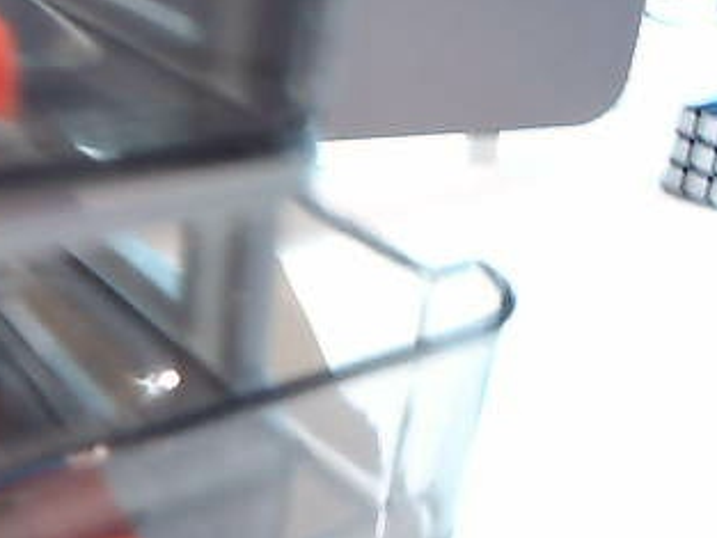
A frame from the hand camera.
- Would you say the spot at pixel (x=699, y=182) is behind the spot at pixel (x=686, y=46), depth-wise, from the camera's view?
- nope
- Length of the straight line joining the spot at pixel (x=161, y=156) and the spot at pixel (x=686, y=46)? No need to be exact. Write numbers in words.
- one hundred nine centimetres
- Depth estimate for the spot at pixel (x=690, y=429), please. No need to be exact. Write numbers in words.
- forty-eight centimetres
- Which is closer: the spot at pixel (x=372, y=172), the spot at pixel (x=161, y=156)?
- the spot at pixel (x=161, y=156)
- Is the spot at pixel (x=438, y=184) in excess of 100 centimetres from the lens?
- nope
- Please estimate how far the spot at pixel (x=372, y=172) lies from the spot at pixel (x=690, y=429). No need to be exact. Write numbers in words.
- thirty-five centimetres
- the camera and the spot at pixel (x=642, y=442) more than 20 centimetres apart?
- yep
